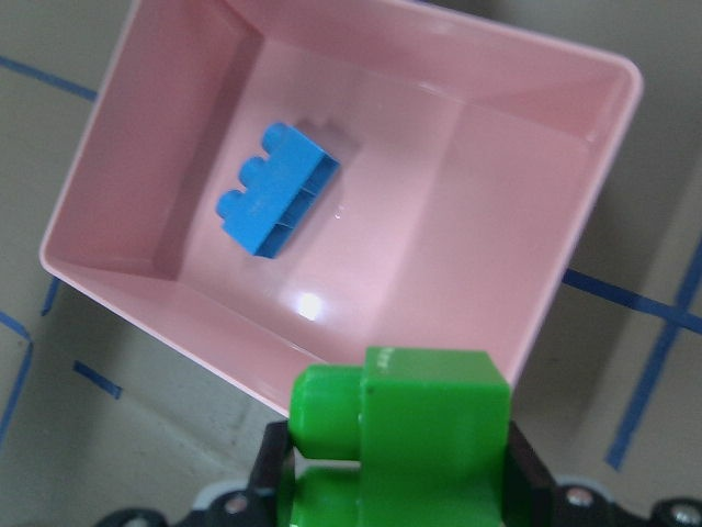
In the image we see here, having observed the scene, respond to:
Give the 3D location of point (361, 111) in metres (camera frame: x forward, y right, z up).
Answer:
(0.396, 0.006, 0.118)

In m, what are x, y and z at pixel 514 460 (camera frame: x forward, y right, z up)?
(0.128, 0.041, -0.049)

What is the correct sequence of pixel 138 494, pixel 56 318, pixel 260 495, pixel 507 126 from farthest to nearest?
pixel 56 318 > pixel 138 494 > pixel 507 126 > pixel 260 495

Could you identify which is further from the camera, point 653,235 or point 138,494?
point 138,494

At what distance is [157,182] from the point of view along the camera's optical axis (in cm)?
42.5

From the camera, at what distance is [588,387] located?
0.33 metres

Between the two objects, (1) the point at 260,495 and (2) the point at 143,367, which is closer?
(1) the point at 260,495

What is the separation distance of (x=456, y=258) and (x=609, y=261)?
0.323ft

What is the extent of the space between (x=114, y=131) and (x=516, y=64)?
0.28m

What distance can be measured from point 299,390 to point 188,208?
1.102ft

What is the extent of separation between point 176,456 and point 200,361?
16.1 centimetres

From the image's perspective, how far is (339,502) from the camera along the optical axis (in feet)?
0.45

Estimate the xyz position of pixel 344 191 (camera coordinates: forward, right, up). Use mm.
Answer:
(395, -6, 56)

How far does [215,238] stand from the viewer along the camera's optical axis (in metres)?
0.43

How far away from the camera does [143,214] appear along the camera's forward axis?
0.42 metres

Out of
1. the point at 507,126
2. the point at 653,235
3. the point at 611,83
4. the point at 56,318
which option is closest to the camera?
the point at 611,83

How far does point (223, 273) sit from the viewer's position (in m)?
0.42

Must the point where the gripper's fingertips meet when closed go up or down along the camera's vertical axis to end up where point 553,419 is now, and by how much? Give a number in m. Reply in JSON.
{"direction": "down", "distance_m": 0.046}

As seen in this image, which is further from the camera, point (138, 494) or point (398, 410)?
point (138, 494)

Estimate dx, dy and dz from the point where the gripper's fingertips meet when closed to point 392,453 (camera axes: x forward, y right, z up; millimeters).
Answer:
(-30, -2, 9)

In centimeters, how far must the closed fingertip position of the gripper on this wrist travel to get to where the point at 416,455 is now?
3.1

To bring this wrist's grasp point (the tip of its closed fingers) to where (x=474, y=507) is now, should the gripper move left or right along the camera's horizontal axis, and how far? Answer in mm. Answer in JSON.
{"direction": "right", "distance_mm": 19}

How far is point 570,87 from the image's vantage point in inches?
11.07

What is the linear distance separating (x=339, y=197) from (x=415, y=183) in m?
0.06

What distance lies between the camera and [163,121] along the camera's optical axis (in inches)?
15.99

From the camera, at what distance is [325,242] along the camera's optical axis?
0.40 meters

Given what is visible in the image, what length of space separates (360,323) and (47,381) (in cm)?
31.7
